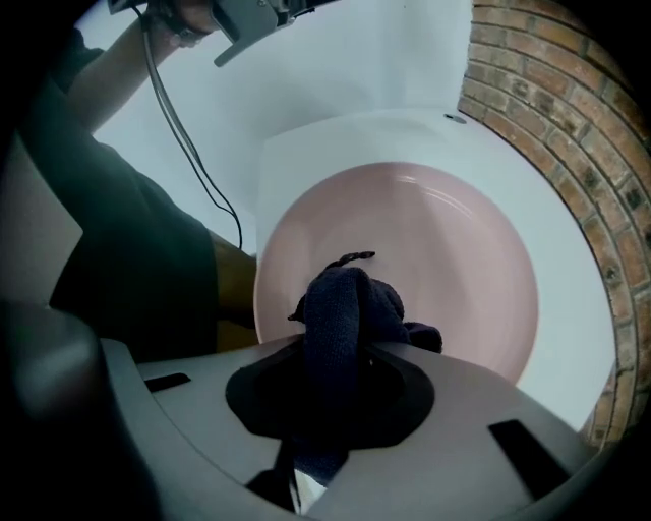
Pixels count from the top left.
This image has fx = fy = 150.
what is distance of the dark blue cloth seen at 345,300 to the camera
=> ~9.0 centimeters
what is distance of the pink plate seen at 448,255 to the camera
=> ~13.4 centimeters
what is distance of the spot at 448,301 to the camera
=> ~12.1 centimeters
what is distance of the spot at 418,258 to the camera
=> ~14.1 centimeters
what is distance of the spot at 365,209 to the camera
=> ~16.7 centimeters
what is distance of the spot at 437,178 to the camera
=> ~14.6 centimeters
